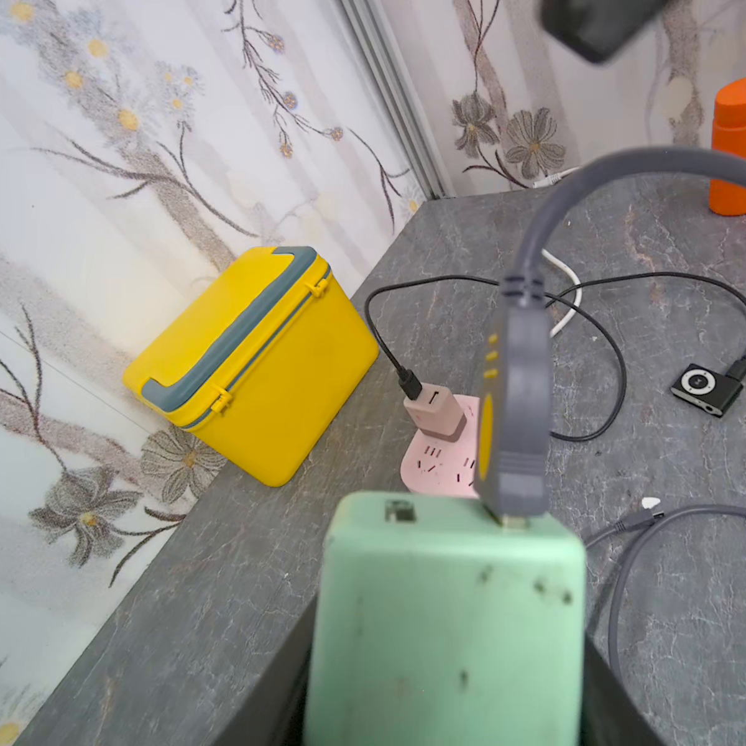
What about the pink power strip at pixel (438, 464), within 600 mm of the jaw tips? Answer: yes
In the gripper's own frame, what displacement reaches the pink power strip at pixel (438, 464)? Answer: right 4 mm, down 145 mm and forward 225 mm
